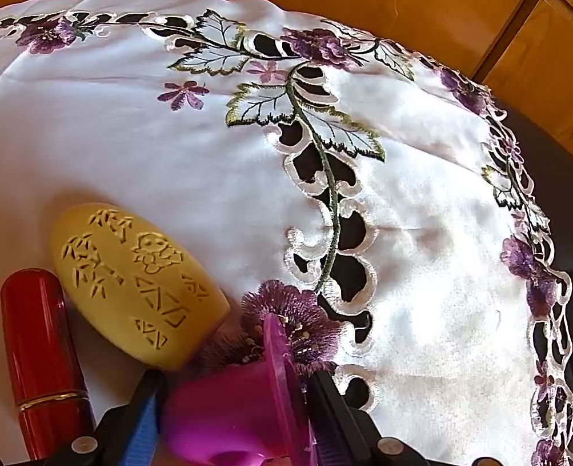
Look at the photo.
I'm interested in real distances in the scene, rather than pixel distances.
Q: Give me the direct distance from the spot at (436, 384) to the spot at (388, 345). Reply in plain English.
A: The 3D distance between the spot at (436, 384) and the spot at (388, 345) comes to 3.2 centimeters.
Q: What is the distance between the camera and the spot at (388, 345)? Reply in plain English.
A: Along the camera's viewing axis, the spot at (388, 345) is 14.5 centimeters out.
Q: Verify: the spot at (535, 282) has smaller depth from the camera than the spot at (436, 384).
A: nope
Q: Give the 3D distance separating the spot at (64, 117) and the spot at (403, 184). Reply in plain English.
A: Taking depth into account, the spot at (64, 117) and the spot at (403, 184) are 19.7 centimeters apart.
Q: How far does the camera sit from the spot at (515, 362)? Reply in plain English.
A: Measured from the camera, the spot at (515, 362) is 16.3 centimeters away.
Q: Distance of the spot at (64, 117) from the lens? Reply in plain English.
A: The estimated depth of the spot at (64, 117) from the camera is 16.1 centimeters.
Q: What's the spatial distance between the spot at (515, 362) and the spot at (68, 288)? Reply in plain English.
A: From the spot at (515, 362) to the spot at (68, 288) it is 22.5 centimeters.
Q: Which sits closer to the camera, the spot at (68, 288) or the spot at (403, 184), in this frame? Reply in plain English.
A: Depth-wise, of the spot at (68, 288) and the spot at (403, 184), the nearer is the spot at (68, 288).
